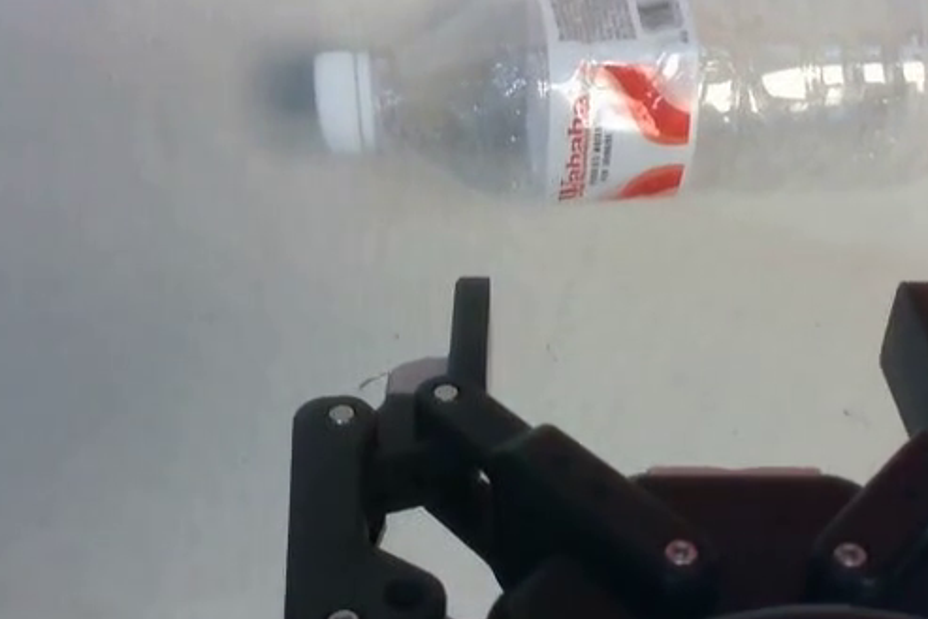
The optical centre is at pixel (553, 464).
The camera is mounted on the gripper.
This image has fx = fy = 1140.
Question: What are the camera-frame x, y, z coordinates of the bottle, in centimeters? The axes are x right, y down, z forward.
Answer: (0.2, -11.5, 35.9)

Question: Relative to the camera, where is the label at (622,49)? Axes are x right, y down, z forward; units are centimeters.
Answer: (2.1, -12.9, 35.9)

